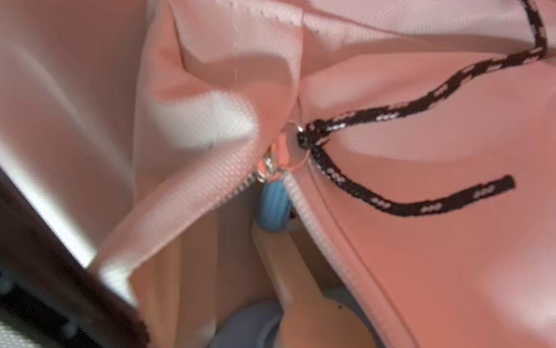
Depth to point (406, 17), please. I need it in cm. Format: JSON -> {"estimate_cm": 15.5}
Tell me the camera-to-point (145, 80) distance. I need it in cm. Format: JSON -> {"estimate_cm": 12.4}
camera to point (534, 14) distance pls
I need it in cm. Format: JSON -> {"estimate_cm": 15.8}
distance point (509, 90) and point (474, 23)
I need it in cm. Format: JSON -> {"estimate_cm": 3.0}
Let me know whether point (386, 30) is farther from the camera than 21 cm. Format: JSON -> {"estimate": false}
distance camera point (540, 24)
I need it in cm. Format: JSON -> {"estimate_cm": 15.9}
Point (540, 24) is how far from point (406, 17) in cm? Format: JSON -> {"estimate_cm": 5.8}
